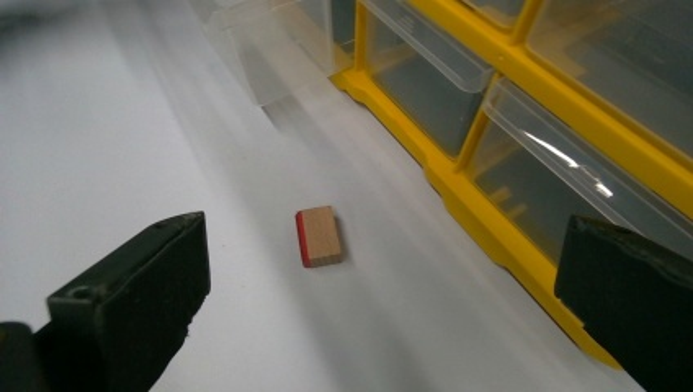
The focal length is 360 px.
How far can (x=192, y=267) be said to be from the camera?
79 mm

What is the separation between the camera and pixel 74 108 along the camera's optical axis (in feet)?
0.992

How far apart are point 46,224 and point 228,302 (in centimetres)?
14.6

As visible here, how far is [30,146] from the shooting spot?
0.281m

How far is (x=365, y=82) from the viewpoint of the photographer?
0.288 m

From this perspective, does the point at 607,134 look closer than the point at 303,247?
Yes

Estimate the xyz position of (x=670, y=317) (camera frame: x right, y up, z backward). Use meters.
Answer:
(0.057, -0.021, -0.062)

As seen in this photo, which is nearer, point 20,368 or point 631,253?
point 20,368

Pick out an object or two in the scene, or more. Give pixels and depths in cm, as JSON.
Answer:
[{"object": "block", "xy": [319, 237], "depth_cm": 22.4}, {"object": "white table", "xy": [107, 147], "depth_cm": 28.1}]

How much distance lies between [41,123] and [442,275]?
340 millimetres

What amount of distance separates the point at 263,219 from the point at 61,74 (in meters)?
0.254

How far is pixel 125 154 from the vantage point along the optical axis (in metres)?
0.278

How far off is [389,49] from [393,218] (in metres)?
0.117

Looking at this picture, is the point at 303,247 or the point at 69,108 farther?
the point at 69,108

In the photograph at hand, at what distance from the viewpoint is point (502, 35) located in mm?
163

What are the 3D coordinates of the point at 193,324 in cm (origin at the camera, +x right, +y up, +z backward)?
(-9.1, -7.7, -21.1)

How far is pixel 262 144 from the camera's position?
0.933 ft

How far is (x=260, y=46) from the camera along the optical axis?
0.235 meters
